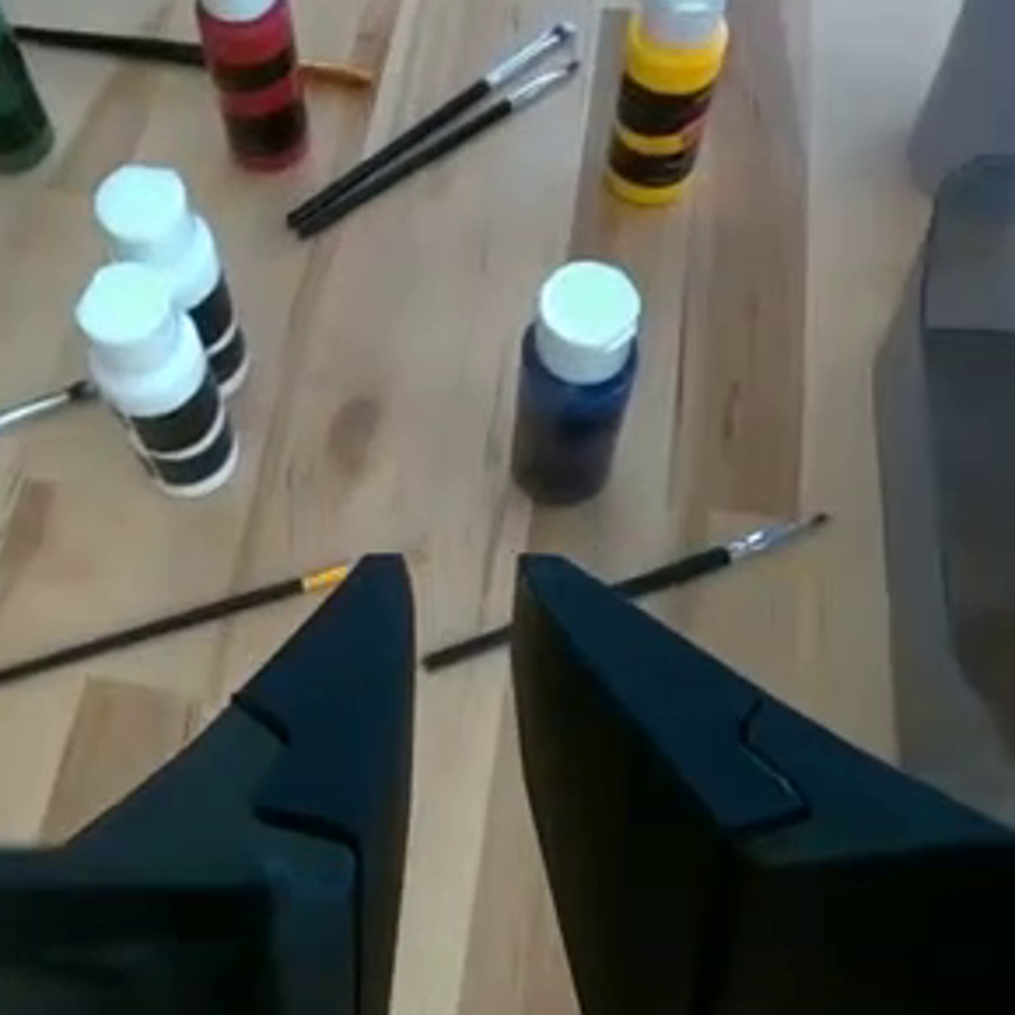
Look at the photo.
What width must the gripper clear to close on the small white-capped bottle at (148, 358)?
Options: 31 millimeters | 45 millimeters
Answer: 31 millimeters
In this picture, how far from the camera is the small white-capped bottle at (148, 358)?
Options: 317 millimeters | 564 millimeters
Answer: 317 millimeters
